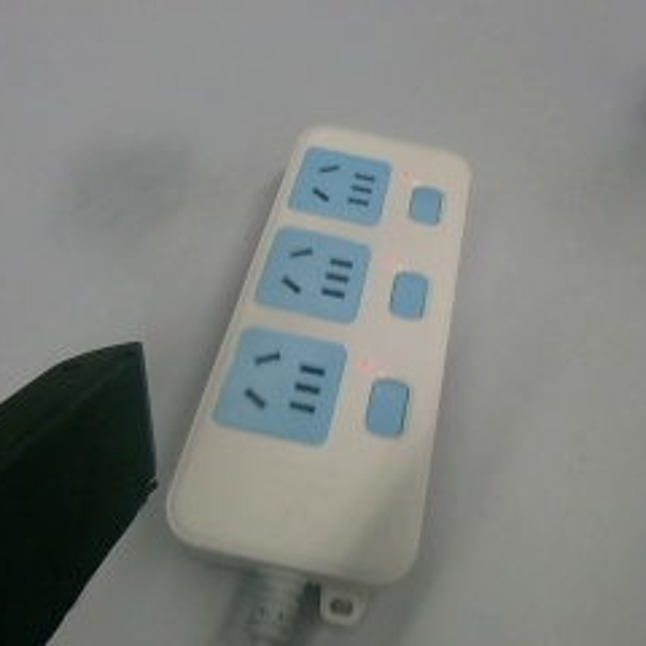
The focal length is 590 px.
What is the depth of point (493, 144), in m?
0.288
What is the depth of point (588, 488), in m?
0.205
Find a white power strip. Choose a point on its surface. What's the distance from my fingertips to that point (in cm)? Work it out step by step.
Where the fingertips would meet: pixel (432, 362), depth ≈ 11.4 cm
White power strip: pixel (313, 485), depth ≈ 16.7 cm
Forward = object depth - fingertip depth = 16.7 - 11.4 = 5.3 cm
Right of the fingertips ≈ -2.9 cm
Down from the fingertips ≈ 3.9 cm
Total distance = √(forward² + right² + down²) = √(5.3² + (-2.9)² + 3.9²) = 7.2 cm
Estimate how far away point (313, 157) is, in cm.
23.1
